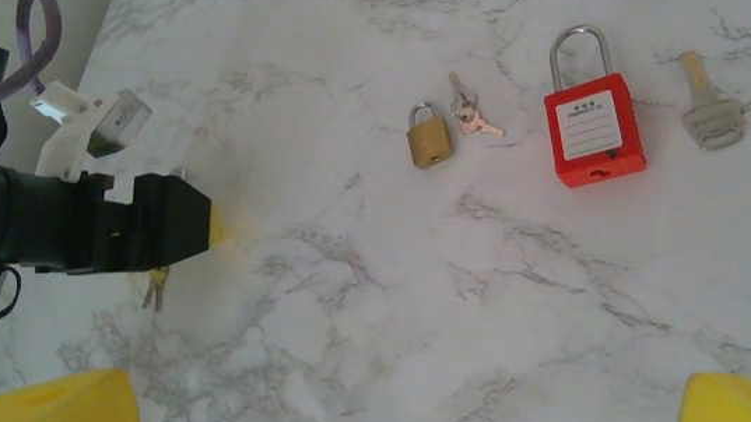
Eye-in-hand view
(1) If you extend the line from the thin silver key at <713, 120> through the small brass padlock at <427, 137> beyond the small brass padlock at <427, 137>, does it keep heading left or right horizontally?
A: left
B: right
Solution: A
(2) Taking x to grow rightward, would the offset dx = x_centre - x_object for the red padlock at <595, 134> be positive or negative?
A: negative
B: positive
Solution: A
